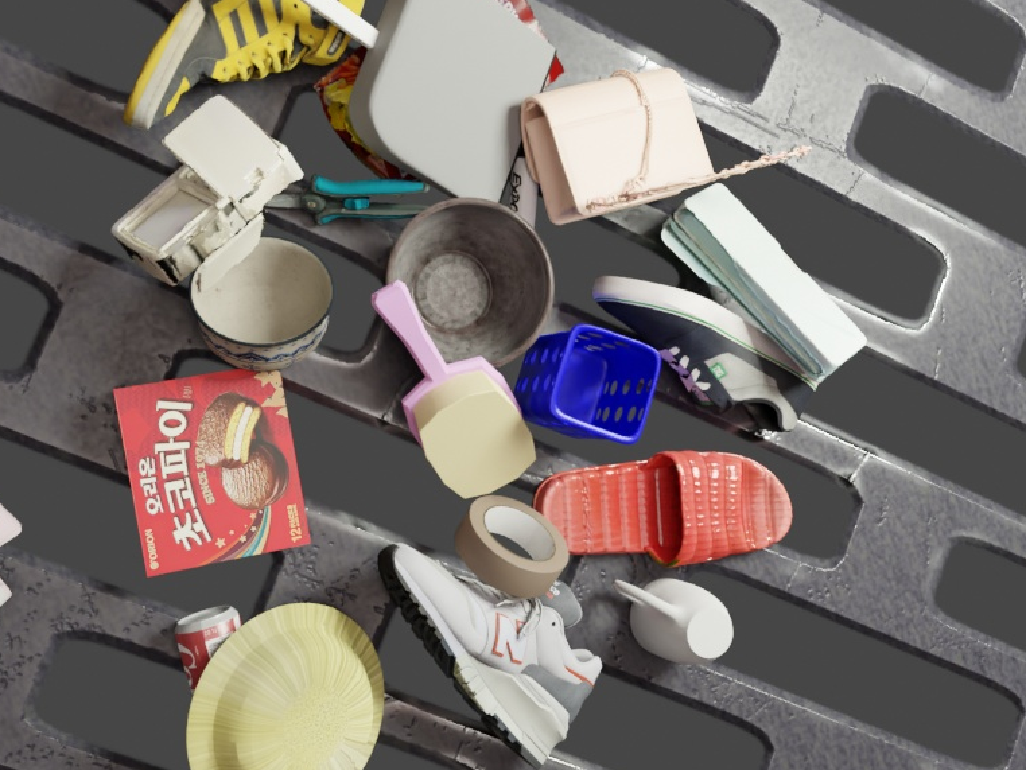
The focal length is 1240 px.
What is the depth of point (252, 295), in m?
0.975
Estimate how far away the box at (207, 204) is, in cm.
94.7
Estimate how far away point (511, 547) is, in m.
1.028
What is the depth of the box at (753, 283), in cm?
108.9
